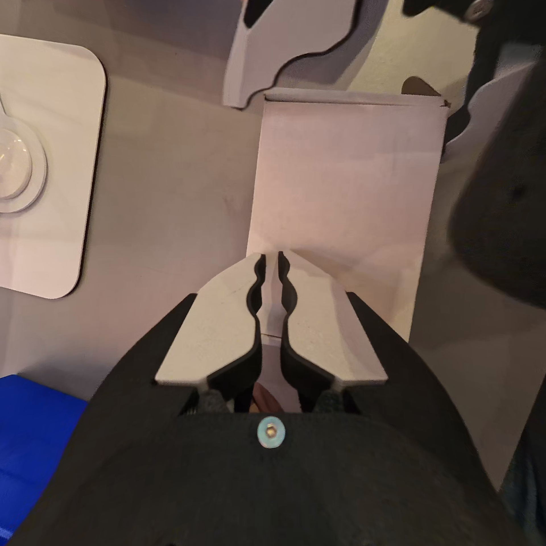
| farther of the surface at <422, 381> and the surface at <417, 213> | surface at <417, 213> |
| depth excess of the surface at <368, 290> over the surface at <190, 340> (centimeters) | 6.0 |
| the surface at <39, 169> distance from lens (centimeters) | 20.6 |
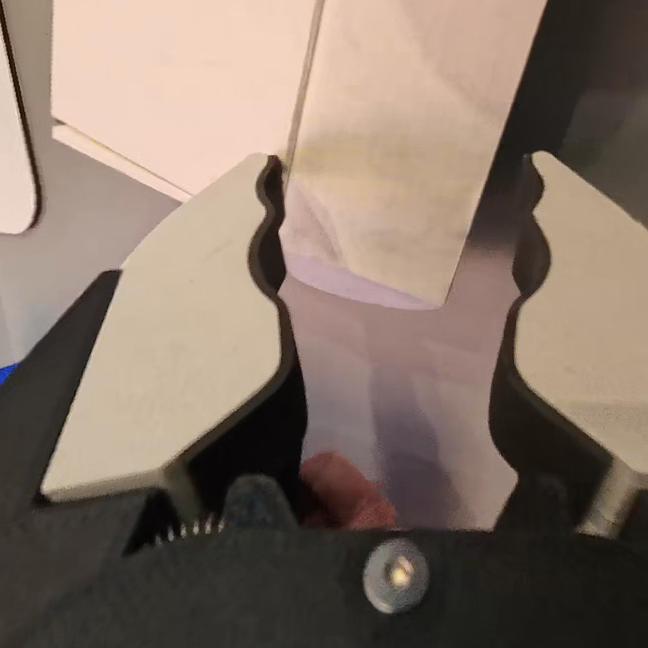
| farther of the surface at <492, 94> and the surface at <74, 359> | surface at <492, 94> |
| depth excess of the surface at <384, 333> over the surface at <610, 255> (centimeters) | 12.9 |
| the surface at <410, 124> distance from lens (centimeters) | 12.0 |
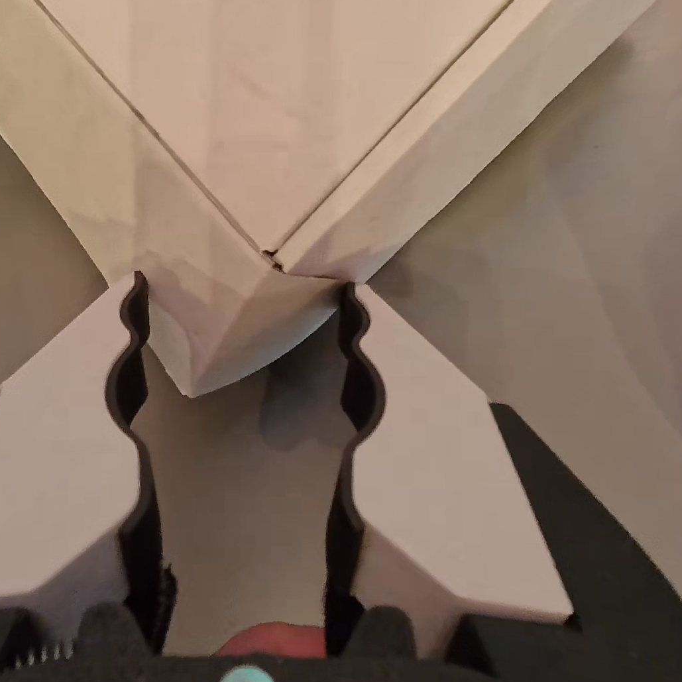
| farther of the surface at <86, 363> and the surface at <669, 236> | surface at <669, 236> |
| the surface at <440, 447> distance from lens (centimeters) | 8.7 |
